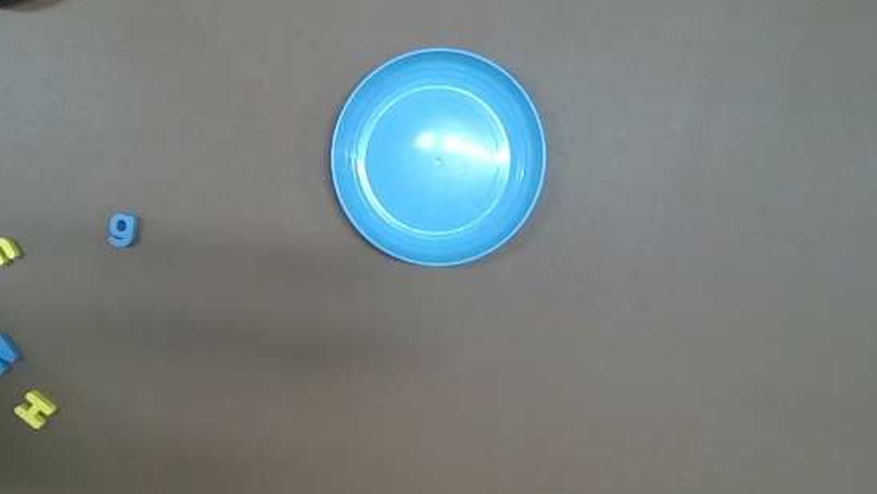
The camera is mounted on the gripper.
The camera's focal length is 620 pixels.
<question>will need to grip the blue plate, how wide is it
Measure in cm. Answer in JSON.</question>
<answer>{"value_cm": 19.6}</answer>
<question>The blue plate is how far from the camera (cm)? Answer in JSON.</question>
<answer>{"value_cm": 58.1}</answer>
